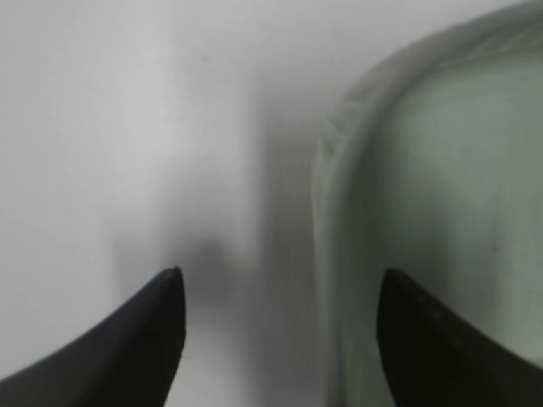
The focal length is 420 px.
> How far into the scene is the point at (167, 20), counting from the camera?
13.6 centimeters.
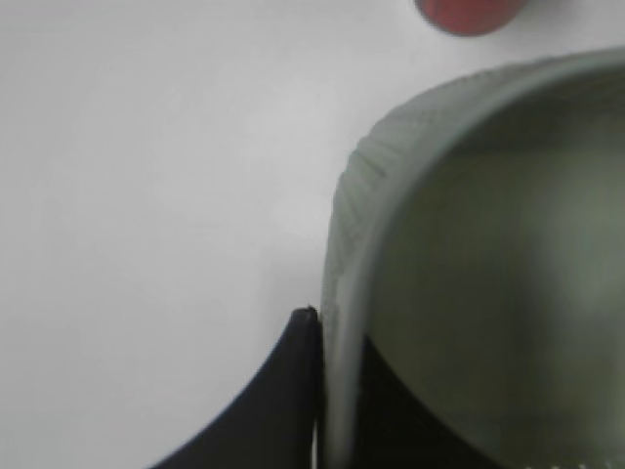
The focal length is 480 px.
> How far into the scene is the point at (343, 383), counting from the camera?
8.5 centimeters.
